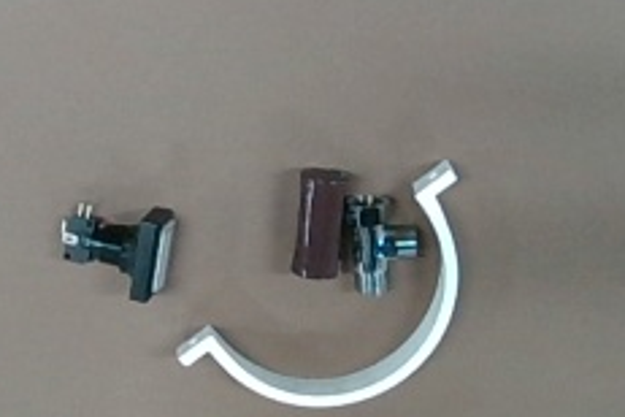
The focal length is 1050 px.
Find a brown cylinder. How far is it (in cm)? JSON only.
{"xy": [320, 182], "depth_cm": 60.3}
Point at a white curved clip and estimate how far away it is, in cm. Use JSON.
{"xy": [315, 393], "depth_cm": 63.4}
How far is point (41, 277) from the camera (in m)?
0.647
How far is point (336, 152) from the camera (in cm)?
62.3
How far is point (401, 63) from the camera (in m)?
0.611
